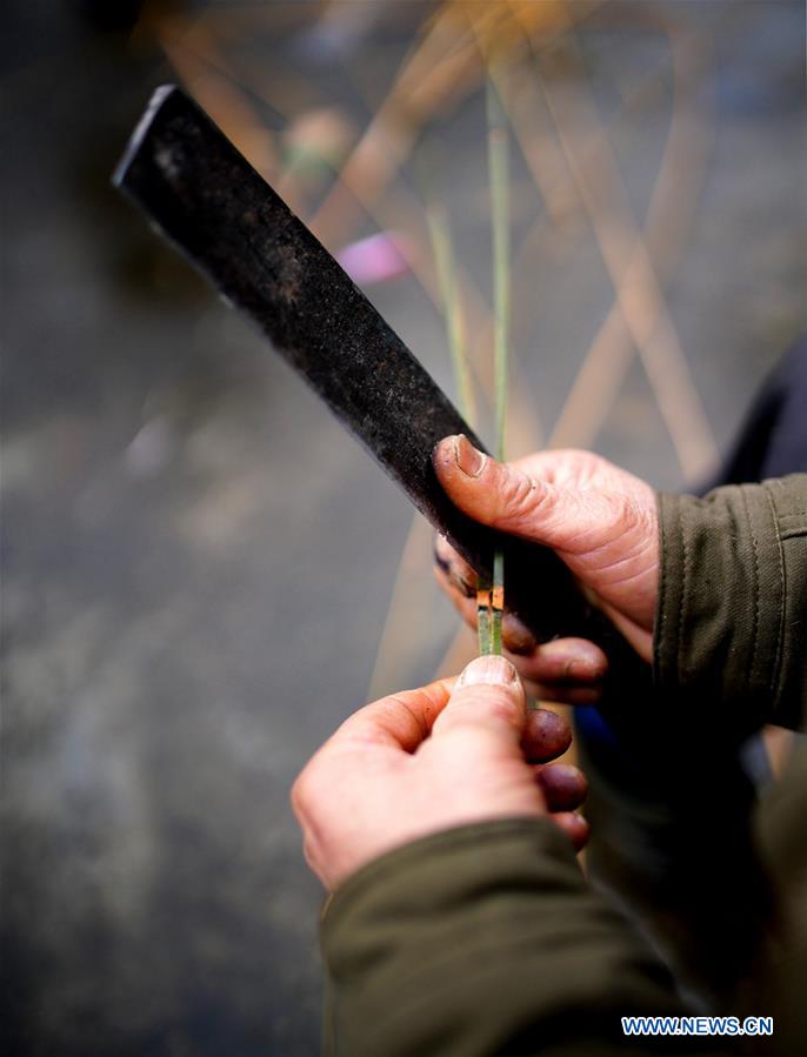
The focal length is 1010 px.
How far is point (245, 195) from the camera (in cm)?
31.9
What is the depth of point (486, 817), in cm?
31.1
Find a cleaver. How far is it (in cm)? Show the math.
Position in the image: (334, 343)
Edge pixels: (141, 118), (617, 677)
Size in pixels = sqrt((617 - 141)^2 + (677 - 118)^2) = 734 px
Actual size ≈ 25.0 cm
Depth = focal length * actual size / size in pixels = 1010 * 25.0 / 734 = 34.4 cm
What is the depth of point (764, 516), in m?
0.420
